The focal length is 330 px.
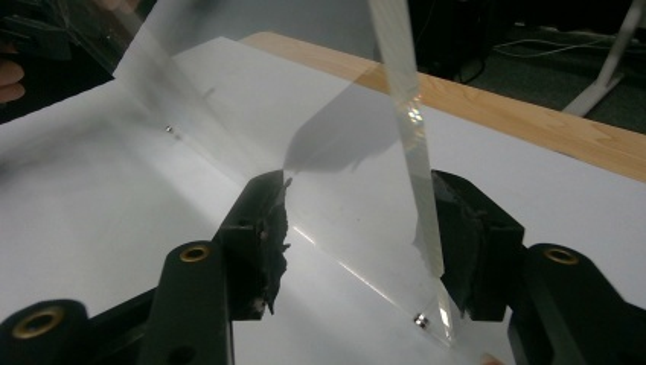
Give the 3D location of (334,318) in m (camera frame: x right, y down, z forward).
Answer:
(0.007, 0.078, 0.189)

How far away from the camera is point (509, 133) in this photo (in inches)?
12.29

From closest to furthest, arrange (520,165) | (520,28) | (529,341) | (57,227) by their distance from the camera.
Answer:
(529,341) → (520,165) → (57,227) → (520,28)

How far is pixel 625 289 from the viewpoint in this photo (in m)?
0.176

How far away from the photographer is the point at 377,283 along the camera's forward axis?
7.86 inches

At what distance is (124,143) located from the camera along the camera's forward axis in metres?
0.368

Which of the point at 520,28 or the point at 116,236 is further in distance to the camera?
the point at 520,28

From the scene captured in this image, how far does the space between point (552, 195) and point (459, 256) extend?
19.6 cm

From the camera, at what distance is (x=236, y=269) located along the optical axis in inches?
2.86

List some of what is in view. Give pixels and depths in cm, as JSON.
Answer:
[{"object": "small screw", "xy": [421, 321], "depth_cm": 18.0}]

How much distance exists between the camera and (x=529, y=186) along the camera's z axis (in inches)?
9.32

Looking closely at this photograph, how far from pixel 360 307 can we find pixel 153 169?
9.59 inches

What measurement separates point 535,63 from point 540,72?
0.095m

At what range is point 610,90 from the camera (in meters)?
1.340

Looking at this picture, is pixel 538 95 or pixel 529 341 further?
pixel 538 95

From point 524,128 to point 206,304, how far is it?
0.342 meters

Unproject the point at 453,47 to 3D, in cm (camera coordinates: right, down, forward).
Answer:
(63.9, -65.7, 161.1)

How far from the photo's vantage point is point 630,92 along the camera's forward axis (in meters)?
1.323
